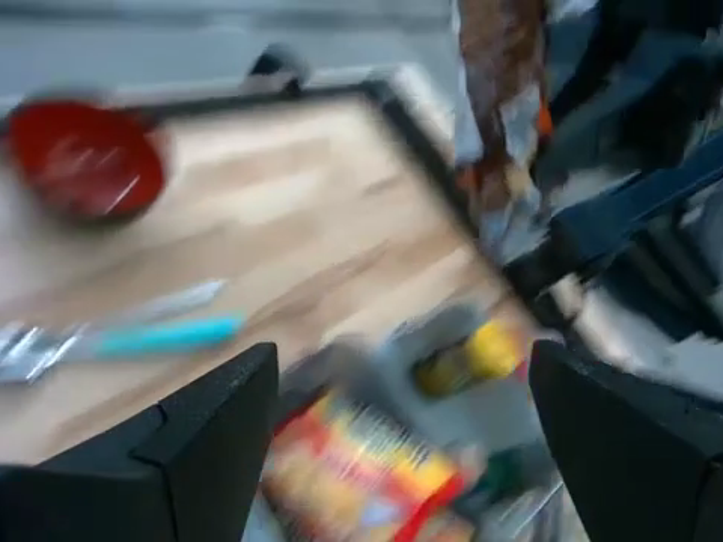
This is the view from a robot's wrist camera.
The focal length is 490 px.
Prompt: Please give the three-axis offset from the jaws to the ramen packet at <360, 482>. (Unit: millimeters)
Response: left by 12 mm / down by 195 mm / forward by 172 mm

Prompt: Operator question: is the light blue handle at <179, 337> on the right of the gripper?
Response: no

Prompt: Along the gripper's pointing direction, how far is the fingertip plane from the light blue handle at <179, 337>? (Unit: millimeters)
Response: 252 mm

